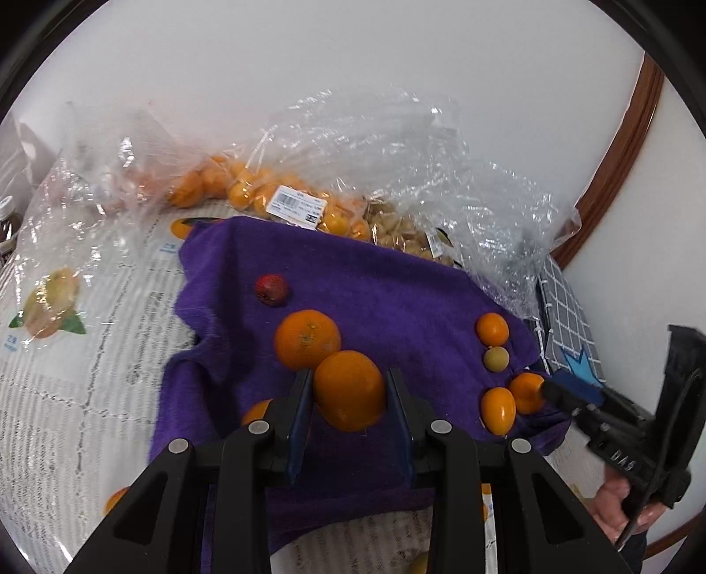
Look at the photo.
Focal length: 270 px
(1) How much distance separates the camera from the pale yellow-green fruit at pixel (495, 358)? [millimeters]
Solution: About 238 mm.
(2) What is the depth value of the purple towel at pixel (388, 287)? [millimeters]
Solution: About 269 mm.
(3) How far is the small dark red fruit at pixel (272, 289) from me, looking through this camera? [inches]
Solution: About 7.4 in.
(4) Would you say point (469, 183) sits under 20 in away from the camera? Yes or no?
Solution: Yes.
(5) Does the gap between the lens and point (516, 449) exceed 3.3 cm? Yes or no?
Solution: Yes.
